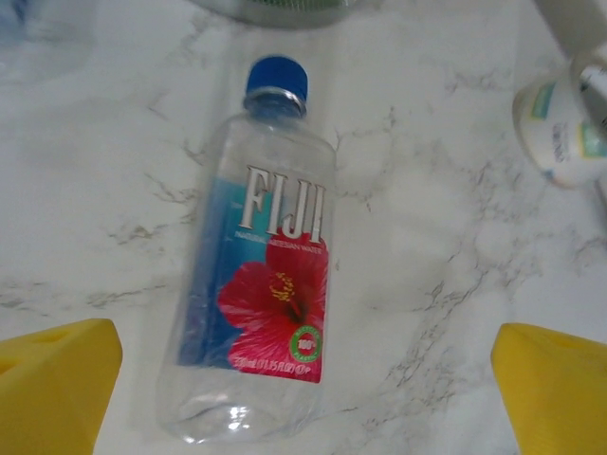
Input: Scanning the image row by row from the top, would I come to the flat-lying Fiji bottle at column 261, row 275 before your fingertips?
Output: Yes
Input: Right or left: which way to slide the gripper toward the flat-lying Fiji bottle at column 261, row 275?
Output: Left
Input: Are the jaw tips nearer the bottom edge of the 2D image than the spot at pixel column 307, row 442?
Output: No
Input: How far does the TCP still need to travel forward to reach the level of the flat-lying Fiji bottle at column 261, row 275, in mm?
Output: Approximately 36 millimetres
